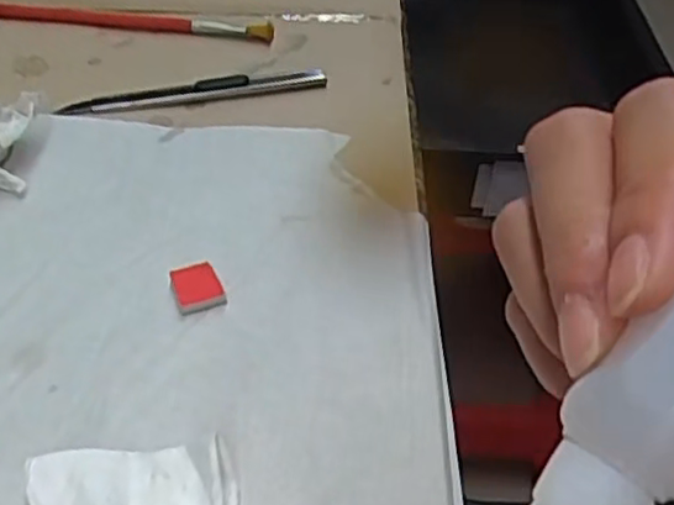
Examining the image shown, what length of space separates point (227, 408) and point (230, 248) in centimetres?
8.5

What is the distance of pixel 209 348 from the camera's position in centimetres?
30.7

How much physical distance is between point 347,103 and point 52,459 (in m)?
0.252

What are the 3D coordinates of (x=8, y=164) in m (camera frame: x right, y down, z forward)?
(-0.160, -0.042, 0.386)

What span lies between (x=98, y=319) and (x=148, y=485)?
82 millimetres

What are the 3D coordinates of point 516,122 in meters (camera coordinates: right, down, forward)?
(0.275, -0.199, 1.246)

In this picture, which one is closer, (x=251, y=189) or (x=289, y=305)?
(x=289, y=305)

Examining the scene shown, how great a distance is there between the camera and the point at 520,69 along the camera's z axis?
1148 mm

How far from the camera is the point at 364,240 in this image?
0.353 m

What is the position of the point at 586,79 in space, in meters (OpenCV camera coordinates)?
(0.365, -0.253, 1.191)

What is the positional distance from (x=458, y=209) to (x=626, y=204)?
581 mm

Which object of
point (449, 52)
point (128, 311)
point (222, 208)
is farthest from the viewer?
point (449, 52)

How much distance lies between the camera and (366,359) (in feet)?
0.993

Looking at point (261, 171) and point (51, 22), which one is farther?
point (51, 22)

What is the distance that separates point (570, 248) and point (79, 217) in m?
0.265

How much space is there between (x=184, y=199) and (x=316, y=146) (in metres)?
0.072

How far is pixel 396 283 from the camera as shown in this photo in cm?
33.2

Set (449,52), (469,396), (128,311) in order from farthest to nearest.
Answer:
(449,52)
(469,396)
(128,311)

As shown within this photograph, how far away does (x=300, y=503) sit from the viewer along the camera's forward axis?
26.0 centimetres

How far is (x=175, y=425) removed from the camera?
0.279 metres

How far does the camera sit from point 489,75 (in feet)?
3.803

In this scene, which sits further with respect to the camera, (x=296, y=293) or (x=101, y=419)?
(x=296, y=293)

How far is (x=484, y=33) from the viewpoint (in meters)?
1.083
